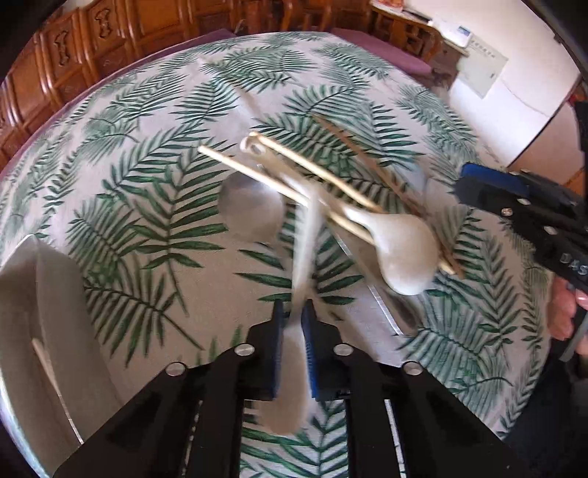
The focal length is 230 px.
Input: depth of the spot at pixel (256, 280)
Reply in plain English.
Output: The distance from the camera to the spot at pixel (256, 280) is 137 millimeters.
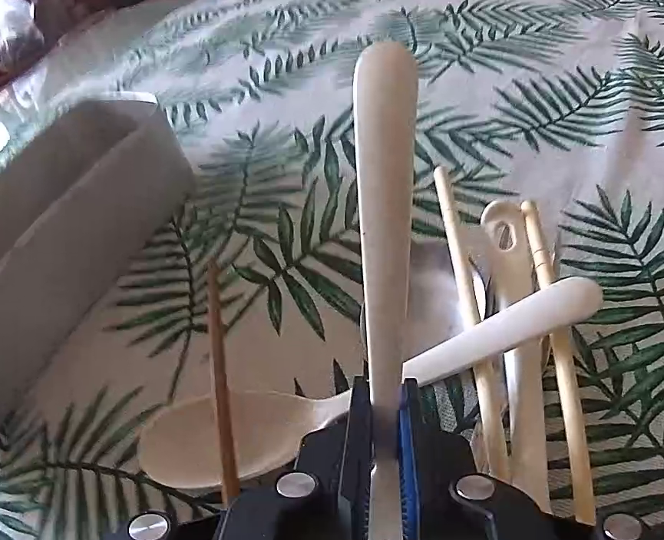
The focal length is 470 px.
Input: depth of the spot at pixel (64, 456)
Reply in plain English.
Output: The distance from the camera to the spot at pixel (64, 456) is 163 millimeters.
